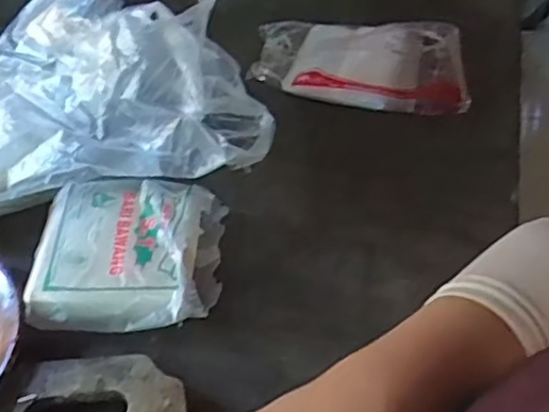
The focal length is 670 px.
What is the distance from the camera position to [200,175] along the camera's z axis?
48.7 centimetres

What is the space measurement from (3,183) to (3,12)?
1.188ft

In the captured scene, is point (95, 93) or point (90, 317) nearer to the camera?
point (90, 317)

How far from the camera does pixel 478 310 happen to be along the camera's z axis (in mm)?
377

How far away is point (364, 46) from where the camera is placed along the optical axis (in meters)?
0.650

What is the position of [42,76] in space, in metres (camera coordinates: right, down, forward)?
(-0.187, -0.105, 0.531)

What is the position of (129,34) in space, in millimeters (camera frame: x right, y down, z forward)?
(-101, -119, 461)

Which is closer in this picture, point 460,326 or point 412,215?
point 460,326

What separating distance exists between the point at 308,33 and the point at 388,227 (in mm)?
272

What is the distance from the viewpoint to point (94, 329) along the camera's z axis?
448 millimetres

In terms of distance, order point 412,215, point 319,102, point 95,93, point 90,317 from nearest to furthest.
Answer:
1. point 90,317
2. point 95,93
3. point 412,215
4. point 319,102

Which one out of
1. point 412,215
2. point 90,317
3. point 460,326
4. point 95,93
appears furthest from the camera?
point 412,215

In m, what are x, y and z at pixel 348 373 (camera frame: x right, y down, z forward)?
(0.038, 0.087, 0.347)

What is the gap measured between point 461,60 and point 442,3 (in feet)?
0.559

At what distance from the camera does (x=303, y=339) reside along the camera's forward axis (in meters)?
0.459

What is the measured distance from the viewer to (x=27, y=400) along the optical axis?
402 mm

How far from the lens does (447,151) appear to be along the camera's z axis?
0.596 metres

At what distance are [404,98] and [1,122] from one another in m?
0.351

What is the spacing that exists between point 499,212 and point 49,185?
13.86 inches

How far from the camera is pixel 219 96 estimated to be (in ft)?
1.677

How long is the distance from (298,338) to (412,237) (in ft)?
0.426

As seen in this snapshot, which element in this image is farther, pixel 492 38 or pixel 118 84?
pixel 492 38

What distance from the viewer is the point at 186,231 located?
0.452 metres
